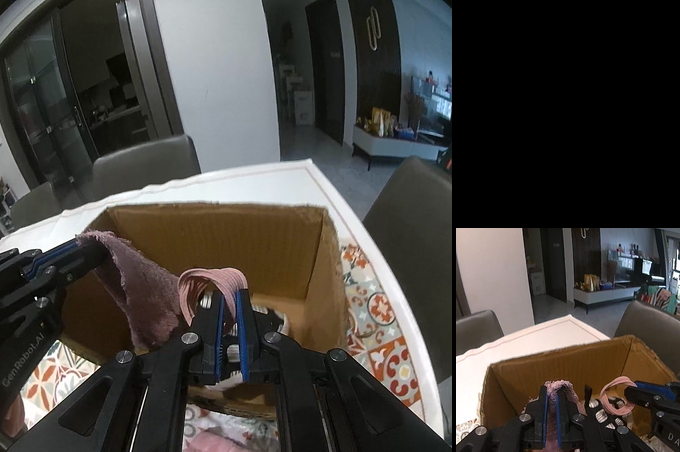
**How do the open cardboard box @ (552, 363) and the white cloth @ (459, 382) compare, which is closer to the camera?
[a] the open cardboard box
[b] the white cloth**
a

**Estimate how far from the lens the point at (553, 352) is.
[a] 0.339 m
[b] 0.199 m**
b

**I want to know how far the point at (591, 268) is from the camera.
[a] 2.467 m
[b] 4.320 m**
a

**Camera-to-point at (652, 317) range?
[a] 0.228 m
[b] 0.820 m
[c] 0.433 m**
c

